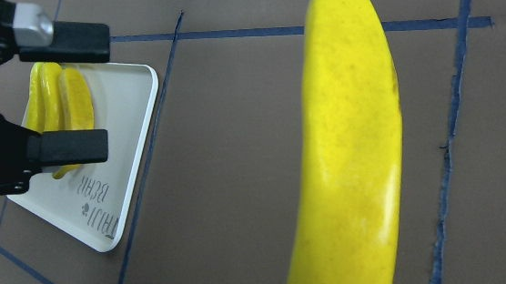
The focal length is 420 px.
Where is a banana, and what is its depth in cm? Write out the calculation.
Location: (347, 233)
Opposite edges: (303, 142), (400, 150)
Size in pixels = √((400 - 303)² + (150 - 142)²) = 97 px
Actual size ≈ 2.9 cm
Depth = focal length × actual size / size in pixels = 420 × 2.9 / 97 = 12.6 cm
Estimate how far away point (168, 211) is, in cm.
53.8
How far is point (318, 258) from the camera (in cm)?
11.8
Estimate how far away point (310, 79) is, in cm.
13.6
